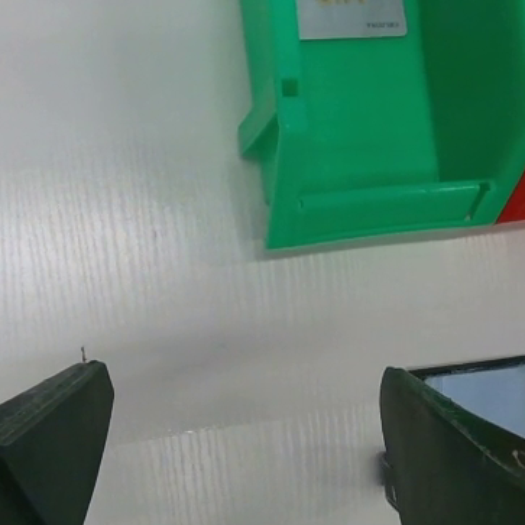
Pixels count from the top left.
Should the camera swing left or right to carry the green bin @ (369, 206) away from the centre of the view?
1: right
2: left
2: left
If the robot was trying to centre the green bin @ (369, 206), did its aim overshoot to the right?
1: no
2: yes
1: no
